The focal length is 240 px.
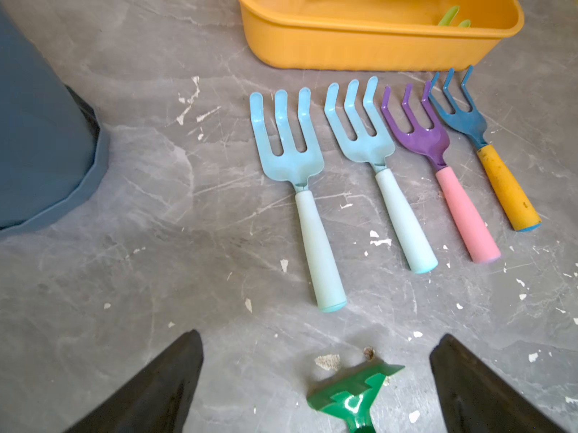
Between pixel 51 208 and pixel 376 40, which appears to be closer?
pixel 51 208

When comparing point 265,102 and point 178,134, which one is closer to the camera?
point 178,134

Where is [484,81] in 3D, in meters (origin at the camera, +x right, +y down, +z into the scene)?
(0.291, -0.188, 0.327)

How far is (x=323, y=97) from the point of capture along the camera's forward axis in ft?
0.94

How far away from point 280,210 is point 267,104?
0.12m

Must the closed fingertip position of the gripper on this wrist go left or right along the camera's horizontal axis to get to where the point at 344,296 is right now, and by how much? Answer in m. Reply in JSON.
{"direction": "right", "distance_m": 0.038}

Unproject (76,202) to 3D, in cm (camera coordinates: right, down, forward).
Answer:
(-17.3, -1.1, 21.7)

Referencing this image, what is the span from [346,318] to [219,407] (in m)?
0.12

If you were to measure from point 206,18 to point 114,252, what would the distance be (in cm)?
27.1

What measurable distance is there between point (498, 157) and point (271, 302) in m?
0.30

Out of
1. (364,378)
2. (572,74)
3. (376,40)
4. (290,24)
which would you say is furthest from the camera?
(572,74)

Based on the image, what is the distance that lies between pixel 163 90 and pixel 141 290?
190 millimetres

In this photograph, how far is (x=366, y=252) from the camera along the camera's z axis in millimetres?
235

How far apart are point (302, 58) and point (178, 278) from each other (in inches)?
9.84

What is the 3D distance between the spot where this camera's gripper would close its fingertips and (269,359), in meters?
0.12

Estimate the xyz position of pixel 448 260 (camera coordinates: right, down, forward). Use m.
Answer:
(0.170, 0.043, 0.242)

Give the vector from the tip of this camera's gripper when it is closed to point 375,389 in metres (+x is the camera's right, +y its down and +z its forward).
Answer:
(0.058, 0.078, 0.089)

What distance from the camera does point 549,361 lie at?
0.723ft

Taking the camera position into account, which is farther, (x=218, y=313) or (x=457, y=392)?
(x=218, y=313)

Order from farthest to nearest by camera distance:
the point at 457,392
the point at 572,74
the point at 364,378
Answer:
the point at 572,74 → the point at 364,378 → the point at 457,392

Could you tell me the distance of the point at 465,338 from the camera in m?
0.22

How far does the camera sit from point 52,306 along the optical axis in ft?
0.66

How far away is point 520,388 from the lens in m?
0.21

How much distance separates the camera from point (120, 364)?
7.65 inches

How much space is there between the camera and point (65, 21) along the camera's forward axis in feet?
0.91

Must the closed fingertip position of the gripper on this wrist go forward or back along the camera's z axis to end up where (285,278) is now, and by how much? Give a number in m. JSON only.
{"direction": "forward", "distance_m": 0.126}

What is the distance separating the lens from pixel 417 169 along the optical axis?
270mm
